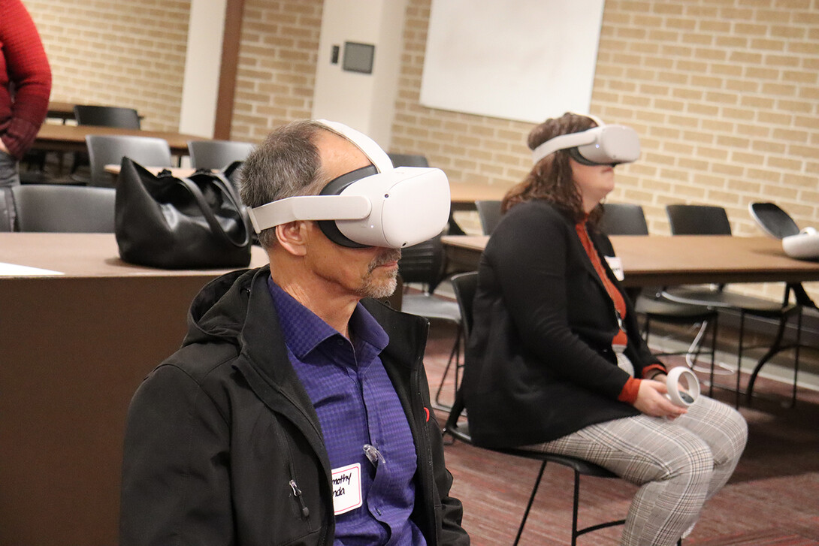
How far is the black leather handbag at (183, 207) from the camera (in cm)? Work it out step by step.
Edges: (114, 225), (251, 225)
True span ≈ 34.1 cm
Span in the image = 251 − 114 = 137 px
Focal length ≈ 950 px
Distance from the camera = focal length × true span / span in the image = 950 × 34.1 / 137 = 236.5 cm
